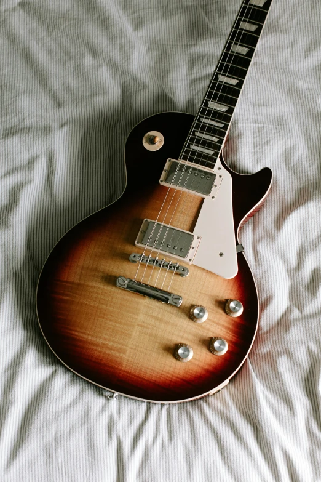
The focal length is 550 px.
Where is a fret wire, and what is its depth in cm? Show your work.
Position in the image: (201, 146)
Edge pixels: (186, 146), (220, 151)
Span in the image = √((220 − 186)² + (151 − 146)²) = 34 px
Physical span ≈ 5.4 cm
Depth = focal length × physical span / span in the image = 550 × 5.4 / 34 = 87.4 cm
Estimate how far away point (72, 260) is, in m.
0.794
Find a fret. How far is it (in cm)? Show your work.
Position in the image: (205, 144)
Edge pixels: (186, 142), (221, 146)
Span in the image = √((221 − 186)² + (146 − 142)²) = 35 px
Physical span ≈ 5.6 cm
Depth = focal length × physical span / span in the image = 550 × 5.6 / 35 = 88.0 cm
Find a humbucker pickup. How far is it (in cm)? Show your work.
Position in the image: (191, 178)
Edge pixels: (163, 171), (219, 184)
Span in the image = √((219 − 163)² + (184 − 171)²) = 57 px
Physical span ≈ 8.9 cm
Depth = focal length × physical span / span in the image = 550 × 8.9 / 57 = 85.9 cm
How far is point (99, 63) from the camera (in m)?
1.003
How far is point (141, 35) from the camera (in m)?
1.030
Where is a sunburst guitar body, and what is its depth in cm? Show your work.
Position in the image: (135, 319)
Edge pixels: (133, 395), (177, 114)
Span in the image = √((177 − 133)² + (395 − 114)²) = 284 px
Physical span ≈ 40.0 cm
Depth = focal length × physical span / span in the image = 550 × 40.0 / 284 = 77.5 cm
